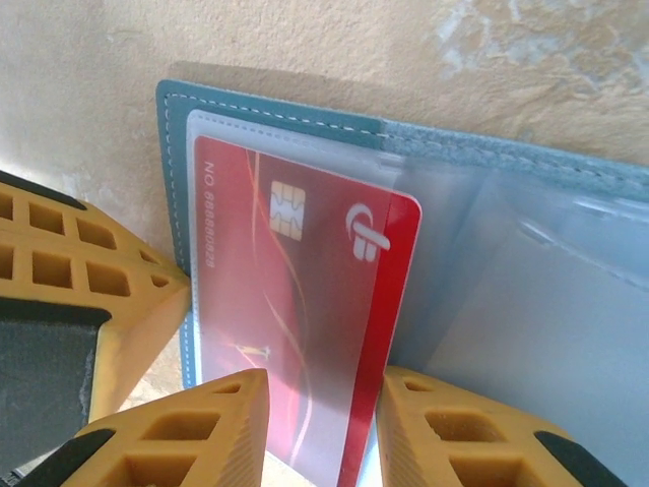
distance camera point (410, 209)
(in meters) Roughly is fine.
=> 0.07 meters
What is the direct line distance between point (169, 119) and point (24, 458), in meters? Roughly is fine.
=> 0.08 meters
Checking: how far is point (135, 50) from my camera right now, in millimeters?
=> 100 millimeters
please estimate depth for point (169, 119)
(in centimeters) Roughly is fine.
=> 9 centimeters
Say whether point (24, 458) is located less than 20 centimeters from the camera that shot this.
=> yes
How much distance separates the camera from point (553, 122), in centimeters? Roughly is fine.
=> 6 centimeters
